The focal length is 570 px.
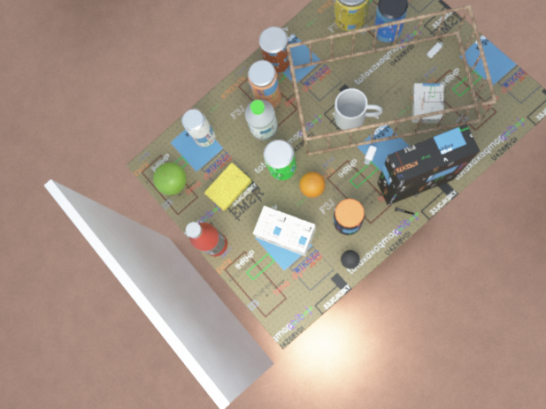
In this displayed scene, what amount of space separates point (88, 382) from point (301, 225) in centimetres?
129.0

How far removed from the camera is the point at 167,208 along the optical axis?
4.507 ft

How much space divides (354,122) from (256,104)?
0.23 metres

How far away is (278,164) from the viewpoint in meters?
1.24

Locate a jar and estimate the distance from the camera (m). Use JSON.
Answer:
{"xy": [349, 216], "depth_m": 1.206}

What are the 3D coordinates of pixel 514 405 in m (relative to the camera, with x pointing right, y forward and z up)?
(0.808, 1.951, -0.674)

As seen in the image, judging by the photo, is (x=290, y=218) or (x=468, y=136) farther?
(x=290, y=218)

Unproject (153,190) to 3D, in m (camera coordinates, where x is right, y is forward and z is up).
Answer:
(-0.296, 1.386, 0.035)

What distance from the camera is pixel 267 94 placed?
1.30 m

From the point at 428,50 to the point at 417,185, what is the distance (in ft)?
1.25

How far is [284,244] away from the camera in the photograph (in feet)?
4.11

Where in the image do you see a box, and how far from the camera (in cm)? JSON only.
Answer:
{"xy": [426, 164], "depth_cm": 109.8}

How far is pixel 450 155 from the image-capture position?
1.10 metres

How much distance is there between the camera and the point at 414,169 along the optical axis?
1.10 meters

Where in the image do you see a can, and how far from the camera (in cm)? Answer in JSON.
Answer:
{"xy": [390, 13], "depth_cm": 128.5}

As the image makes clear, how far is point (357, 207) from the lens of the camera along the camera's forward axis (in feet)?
3.96

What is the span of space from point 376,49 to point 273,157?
39.7 centimetres

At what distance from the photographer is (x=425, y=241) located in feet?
6.83

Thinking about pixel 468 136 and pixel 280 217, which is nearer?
pixel 468 136
